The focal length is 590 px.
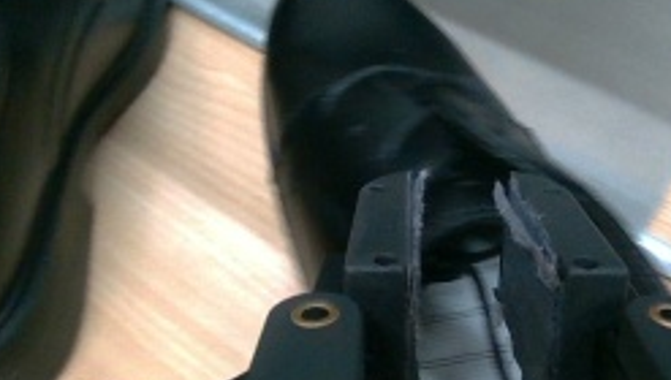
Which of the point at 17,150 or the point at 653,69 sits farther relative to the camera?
the point at 653,69

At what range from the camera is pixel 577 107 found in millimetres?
283

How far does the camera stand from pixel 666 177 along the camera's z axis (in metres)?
0.255

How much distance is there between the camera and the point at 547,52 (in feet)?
1.012

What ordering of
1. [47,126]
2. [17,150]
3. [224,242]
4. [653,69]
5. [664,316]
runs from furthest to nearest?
1. [653,69]
2. [224,242]
3. [47,126]
4. [17,150]
5. [664,316]

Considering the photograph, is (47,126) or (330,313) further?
(47,126)

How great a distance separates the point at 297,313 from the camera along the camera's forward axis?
74 mm

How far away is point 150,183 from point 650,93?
0.246 meters

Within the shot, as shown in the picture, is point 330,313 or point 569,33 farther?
point 569,33

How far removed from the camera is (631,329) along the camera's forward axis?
68 mm

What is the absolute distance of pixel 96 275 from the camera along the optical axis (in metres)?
0.239

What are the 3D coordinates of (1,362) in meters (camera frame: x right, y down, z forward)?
(-0.100, 0.052, 0.189)

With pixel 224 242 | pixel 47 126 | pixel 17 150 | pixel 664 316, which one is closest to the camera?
pixel 664 316

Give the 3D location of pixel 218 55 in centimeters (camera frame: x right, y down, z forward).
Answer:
(-5.9, -6.9, 31.4)

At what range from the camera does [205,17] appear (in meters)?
0.330

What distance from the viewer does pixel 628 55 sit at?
305 mm

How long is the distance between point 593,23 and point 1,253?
0.303 metres

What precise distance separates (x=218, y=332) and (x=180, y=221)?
2.14 inches

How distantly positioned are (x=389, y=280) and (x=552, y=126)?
225 mm

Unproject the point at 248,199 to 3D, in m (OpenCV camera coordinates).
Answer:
(-0.036, 0.004, 0.259)

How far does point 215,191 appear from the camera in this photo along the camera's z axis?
0.858 ft

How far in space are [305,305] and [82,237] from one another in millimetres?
189

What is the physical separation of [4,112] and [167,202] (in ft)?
0.277
